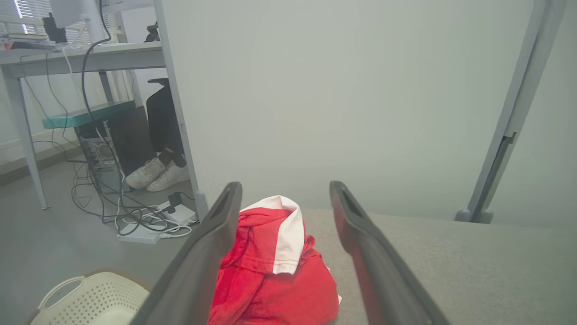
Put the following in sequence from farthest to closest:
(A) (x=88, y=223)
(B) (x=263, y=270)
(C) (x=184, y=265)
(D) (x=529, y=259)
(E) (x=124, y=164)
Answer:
(E) (x=124, y=164) → (A) (x=88, y=223) → (D) (x=529, y=259) → (B) (x=263, y=270) → (C) (x=184, y=265)

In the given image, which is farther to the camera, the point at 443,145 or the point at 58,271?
the point at 58,271

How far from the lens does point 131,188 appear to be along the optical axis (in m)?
1.38

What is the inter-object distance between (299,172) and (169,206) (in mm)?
805

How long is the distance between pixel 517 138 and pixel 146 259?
1.34 m

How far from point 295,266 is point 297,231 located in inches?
1.83

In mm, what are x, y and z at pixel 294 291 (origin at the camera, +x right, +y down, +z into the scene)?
(7, 140, 259)

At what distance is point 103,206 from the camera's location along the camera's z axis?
116.4 cm

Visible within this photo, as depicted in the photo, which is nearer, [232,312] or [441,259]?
[232,312]

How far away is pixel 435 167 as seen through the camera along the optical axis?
26.59 inches

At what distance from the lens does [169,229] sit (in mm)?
1023

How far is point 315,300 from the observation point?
259 mm

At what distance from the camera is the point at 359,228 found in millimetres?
75

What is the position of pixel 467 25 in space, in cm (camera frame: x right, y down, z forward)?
(43.6, -36.2, 51.6)

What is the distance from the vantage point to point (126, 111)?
1348 millimetres

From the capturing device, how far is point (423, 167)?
26.90 inches

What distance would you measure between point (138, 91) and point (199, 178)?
252.2 cm

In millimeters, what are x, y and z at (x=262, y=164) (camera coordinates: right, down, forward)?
(-92, -27, 774)

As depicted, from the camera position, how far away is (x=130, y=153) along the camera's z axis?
4.413 feet

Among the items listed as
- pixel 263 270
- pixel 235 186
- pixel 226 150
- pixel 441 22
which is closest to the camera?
pixel 235 186

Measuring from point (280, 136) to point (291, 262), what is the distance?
0.51m

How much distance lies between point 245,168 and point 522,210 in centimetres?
93.4

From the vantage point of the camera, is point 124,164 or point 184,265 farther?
point 124,164
